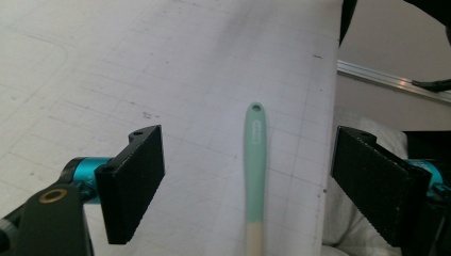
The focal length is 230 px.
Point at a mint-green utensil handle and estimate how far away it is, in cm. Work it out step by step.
Location: (255, 120)
Endpoints: (245, 162), (265, 162)
Size in pixels = 265 - 245 = 20 px
Physical size ≈ 1.7 cm
Distance = focal length · physical size / size in pixels = 230 · 1.7 / 20 = 19.6 cm
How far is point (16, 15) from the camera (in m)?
0.279
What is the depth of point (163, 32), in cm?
27.5
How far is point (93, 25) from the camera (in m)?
0.277
